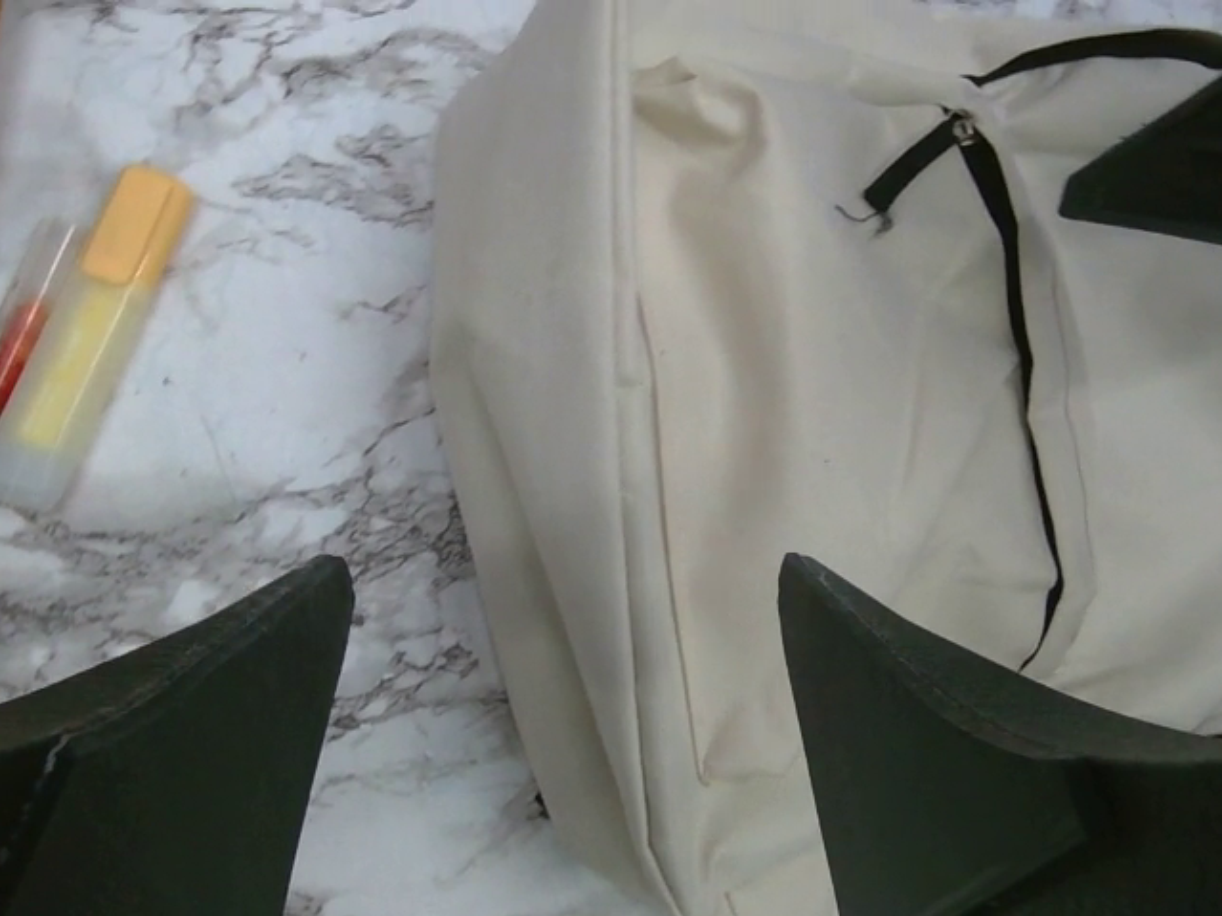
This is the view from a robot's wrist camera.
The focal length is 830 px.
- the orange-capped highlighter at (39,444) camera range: 24.7 centimetres
